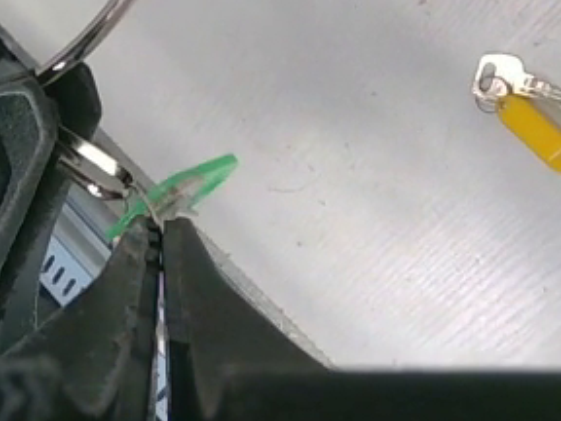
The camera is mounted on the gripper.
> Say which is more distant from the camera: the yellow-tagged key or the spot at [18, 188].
yellow-tagged key
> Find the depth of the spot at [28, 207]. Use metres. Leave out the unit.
0.161
